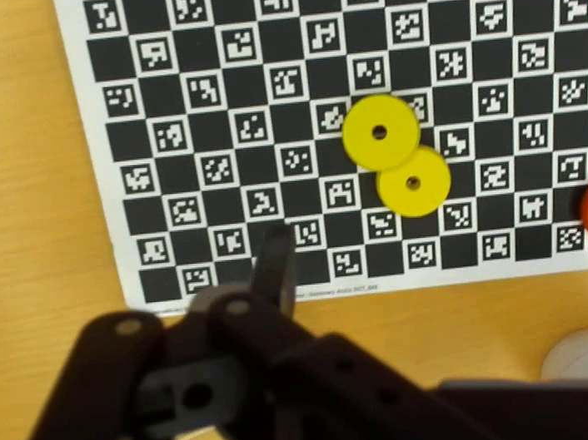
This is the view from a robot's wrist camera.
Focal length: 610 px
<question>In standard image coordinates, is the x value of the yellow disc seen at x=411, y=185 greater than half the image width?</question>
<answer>yes</answer>
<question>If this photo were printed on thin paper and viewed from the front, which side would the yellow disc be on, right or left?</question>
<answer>right</answer>
